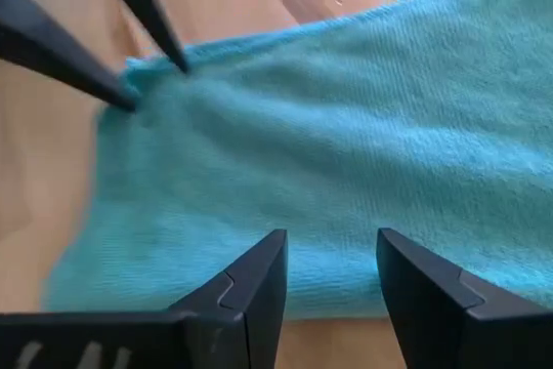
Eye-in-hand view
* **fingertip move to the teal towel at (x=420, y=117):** Right: 3.9 cm, then up: 3.4 cm, then forward: 4.3 cm
